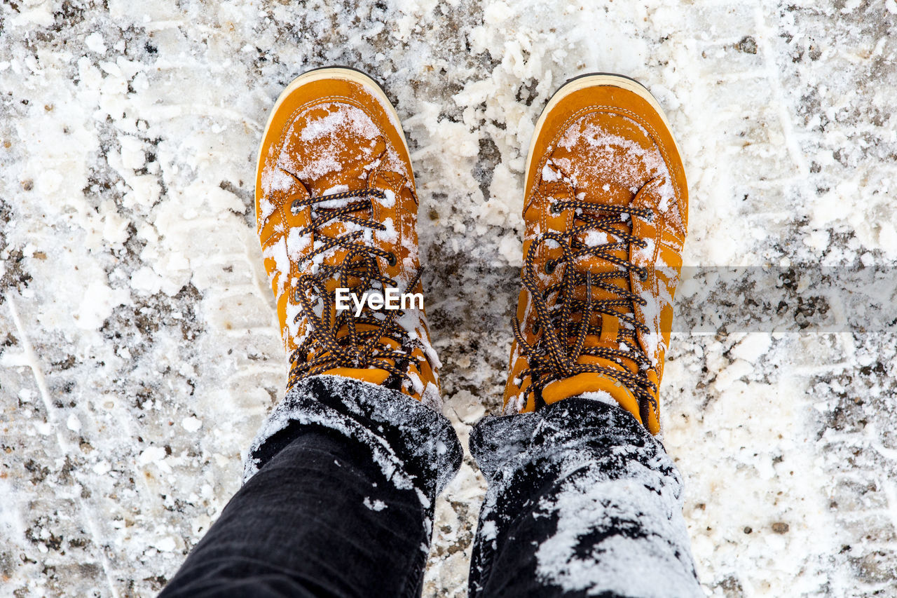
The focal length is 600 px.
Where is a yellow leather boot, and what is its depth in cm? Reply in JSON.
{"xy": [598, 249], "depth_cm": 44.0}
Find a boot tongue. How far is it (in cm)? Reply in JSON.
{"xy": [593, 387], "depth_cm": 36.8}
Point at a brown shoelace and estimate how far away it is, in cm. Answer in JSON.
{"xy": [566, 303], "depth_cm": 42.5}
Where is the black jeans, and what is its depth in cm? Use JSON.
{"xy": [389, 488], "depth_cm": 33.2}
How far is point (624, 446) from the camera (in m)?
0.33
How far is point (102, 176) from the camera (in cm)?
47.4
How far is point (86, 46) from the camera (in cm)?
46.1
